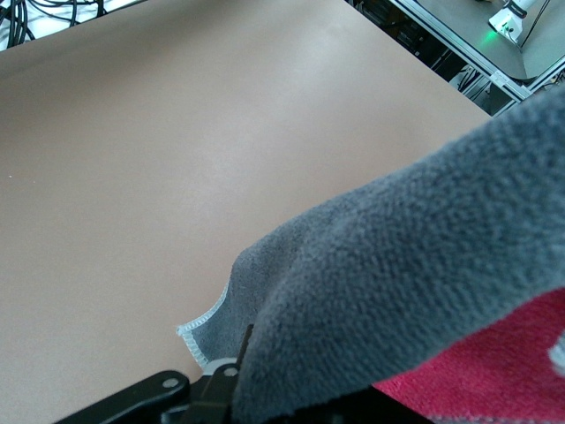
Operator: Give me the depth of the towel at (397, 264).
Robot: ~7.8 centimetres
Operator: Give me the depth of the spot at pixel (158, 80).
Robot: ~57.8 centimetres
Operator: Give me the depth of the spot at pixel (258, 223).
Robot: ~51.7 centimetres
Operator: Give me the depth of the spot at pixel (222, 19).
Robot: ~76.7 centimetres
Operator: Give me the depth of the spot at pixel (145, 408).
Robot: ~9.8 centimetres
